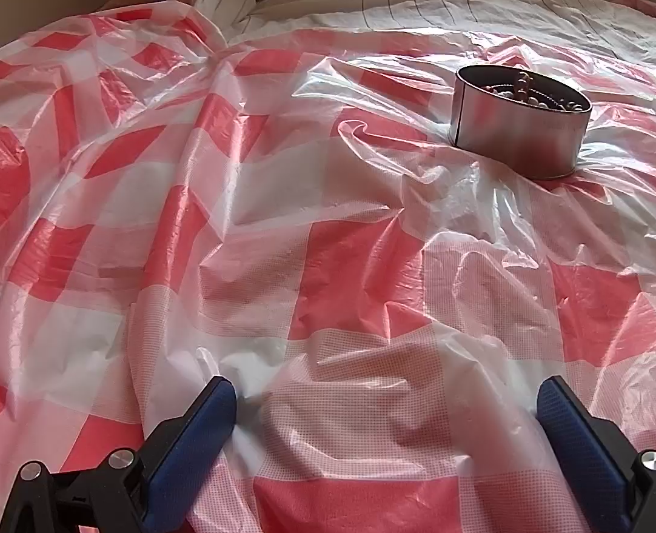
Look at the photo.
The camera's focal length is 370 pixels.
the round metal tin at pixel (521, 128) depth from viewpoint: 7.3 inches
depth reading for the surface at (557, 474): 2.7 inches
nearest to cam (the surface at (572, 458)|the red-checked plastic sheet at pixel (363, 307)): the surface at (572, 458)
